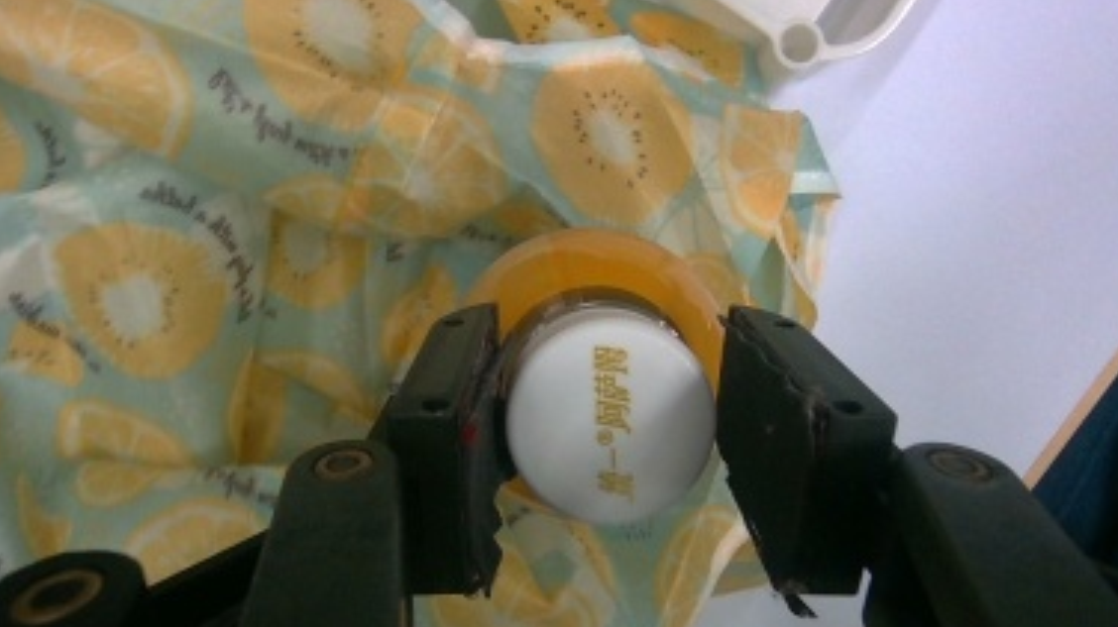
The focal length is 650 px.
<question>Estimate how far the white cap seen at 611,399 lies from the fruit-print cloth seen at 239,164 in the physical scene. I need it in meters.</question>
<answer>Roughly 0.128 meters.</answer>
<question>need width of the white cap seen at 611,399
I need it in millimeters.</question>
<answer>29 millimeters or so.</answer>
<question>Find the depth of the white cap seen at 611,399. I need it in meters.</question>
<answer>The camera is 0.092 meters from the white cap seen at 611,399.</answer>
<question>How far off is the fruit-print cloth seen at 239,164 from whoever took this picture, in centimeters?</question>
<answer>About 16.6 centimeters from the camera.</answer>
